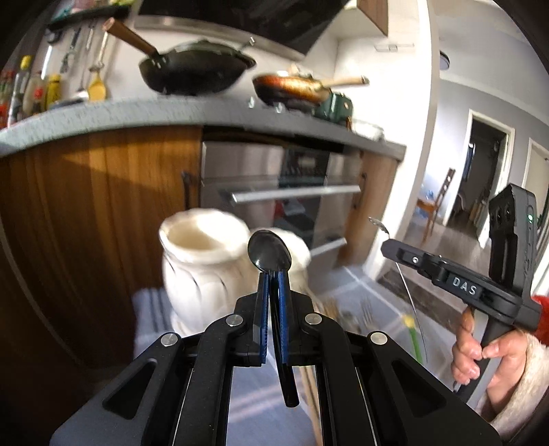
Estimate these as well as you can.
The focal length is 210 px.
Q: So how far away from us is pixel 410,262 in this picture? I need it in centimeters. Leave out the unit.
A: 15.9
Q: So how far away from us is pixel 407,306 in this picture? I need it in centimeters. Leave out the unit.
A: 102.4
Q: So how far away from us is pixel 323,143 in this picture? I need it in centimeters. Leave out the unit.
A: 71.3
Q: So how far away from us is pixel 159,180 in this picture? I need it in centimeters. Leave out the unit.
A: 34.1
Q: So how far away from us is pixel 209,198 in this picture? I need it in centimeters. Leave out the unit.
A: 42.5
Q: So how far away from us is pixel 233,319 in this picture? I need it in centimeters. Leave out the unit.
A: 8.0
